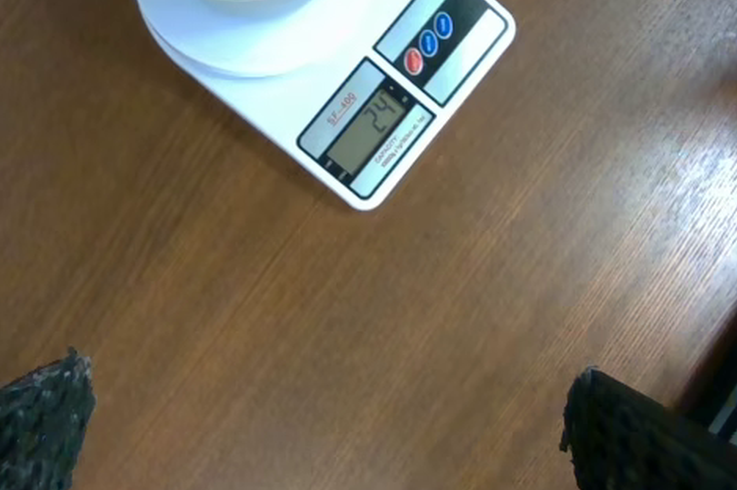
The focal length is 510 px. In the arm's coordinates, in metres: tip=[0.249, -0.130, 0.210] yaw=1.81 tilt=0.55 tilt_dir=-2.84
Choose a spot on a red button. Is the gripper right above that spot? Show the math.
Red button: pixel (415, 60)
Going straight down, the gripper lands at: (350, 302)
Error right in the image ≈ 0.039 m
Error up in the image ≈ 0.146 m
Image right, in the arm's axes = (cos(yaw), sin(yaw)) = (cos(1.81), sin(1.81)) = (-0.237, 0.972)
Image up, in the arm's axes = (-sin(yaw), cos(yaw)) = (-0.972, -0.237)
Move = error right × image right + error up × image up = 0.039 × (-0.237, 0.972) + 0.146 × (-0.972, -0.237) = (-0.151, 0.003) m
Goal = tip + move = (0.249, -0.130) + (-0.151, 0.003) = (0.098, -0.127) m
Distance to move = √((-0.151)² + 0.003²) = 0.151 m
Lined up (within 0.02 m)? 0.151 ≥ 0.02, so no
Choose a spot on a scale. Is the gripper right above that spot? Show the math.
Scale: pixel (348, 68)
Going straight down, the gripper lands at: (350, 302)
Error right in the image ≈ -0.002 m
Error up in the image ≈ 0.139 m
Image right, in the arm's axes = (cos(yaw), sin(yaw)) = (cos(1.81), sin(1.81)) = (-0.237, 0.972)
Image up, in the arm's axes = (-sin(yaw), cos(yaw)) = (-0.972, -0.237)
Move = error right × image right + error up × image up = -0.002 × (-0.237, 0.972) + 0.139 × (-0.972, -0.237) = (-0.135, -0.035) m
Goal = tip + move = (0.249, -0.130) + (-0.135, -0.035) = (0.114, -0.165) m
Distance to move = √((-0.135)² + (-0.035)²) = 0.139 m
Lined up (within 0.02 m)? 0.139 ≥ 0.02, so no
